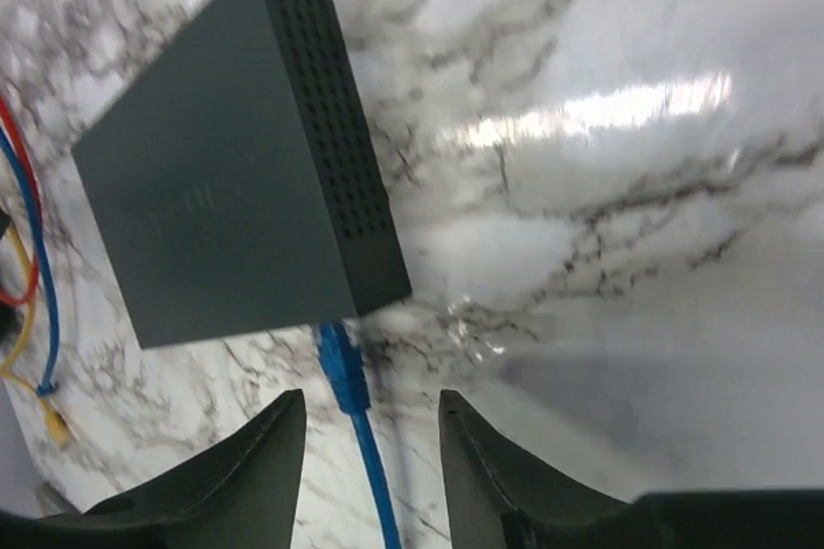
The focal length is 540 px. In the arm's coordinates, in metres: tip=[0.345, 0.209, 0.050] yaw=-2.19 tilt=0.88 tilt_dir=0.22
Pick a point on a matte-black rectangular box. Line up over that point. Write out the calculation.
Matte-black rectangular box: at (229, 171)
Going straight down, the gripper lands at: (439, 368)
Gap right in the image ≈ -0.062 m
Gap up in the image ≈ 0.060 m
Image right, in the arm's axes = (cos(yaw), sin(yaw)) = (cos(-2.19), sin(-2.19)) = (-0.580, -0.814)
Image up, in the arm's axes = (-sin(yaw), cos(yaw)) = (0.814, -0.580)
Move = gap right × image right + gap up × image up = -0.062 × (-0.580, -0.814) + 0.060 × (0.814, -0.580) = (0.085, 0.016) m
Goal = tip + move = (0.345, 0.209) + (0.085, 0.016) = (0.430, 0.225) m
Length of the move = √(0.085² + 0.016²) = 0.086 m
Lined up to begin with (within 0.02 m)? 0.086 ≥ 0.02, so no
